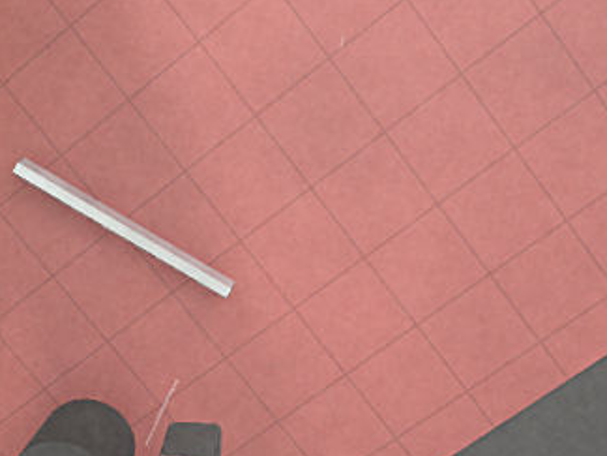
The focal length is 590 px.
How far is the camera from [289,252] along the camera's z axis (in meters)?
0.151

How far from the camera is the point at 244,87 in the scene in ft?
0.468

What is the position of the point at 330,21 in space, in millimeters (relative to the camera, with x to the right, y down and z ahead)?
(6, -50, 141)

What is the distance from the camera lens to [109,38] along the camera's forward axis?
13.9 centimetres

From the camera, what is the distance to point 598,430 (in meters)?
0.165

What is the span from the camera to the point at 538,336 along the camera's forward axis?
0.158 m

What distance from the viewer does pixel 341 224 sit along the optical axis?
150 mm

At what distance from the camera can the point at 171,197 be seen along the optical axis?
147 millimetres

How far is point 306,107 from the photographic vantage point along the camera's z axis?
14.4 centimetres

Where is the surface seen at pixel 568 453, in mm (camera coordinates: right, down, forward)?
(70, 60, 166)

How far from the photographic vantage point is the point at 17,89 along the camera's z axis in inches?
5.52
